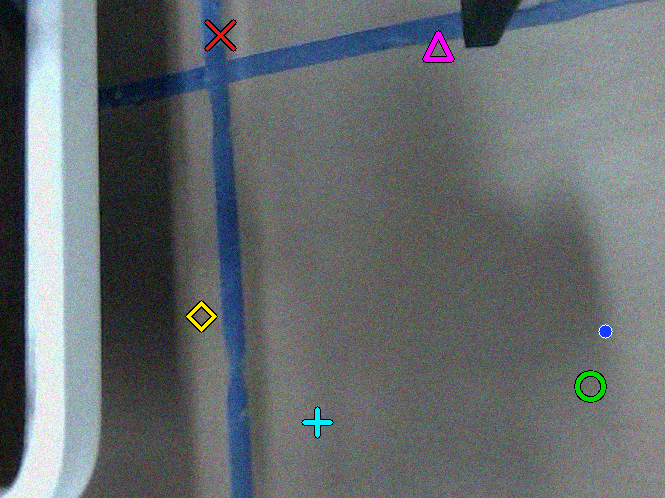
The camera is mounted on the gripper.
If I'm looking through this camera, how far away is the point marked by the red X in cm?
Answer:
28.4 centimeters
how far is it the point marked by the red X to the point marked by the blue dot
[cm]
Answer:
19.9 centimeters
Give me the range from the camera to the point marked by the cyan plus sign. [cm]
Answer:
25.3 centimeters
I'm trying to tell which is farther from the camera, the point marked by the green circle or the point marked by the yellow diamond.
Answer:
the point marked by the yellow diamond
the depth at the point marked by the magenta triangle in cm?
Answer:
26.0 centimeters
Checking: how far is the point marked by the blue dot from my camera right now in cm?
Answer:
23.3 centimeters
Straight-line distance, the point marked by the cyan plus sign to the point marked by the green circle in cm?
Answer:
10.3 centimeters
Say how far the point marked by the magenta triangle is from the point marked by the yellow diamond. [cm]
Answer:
14.7 centimeters
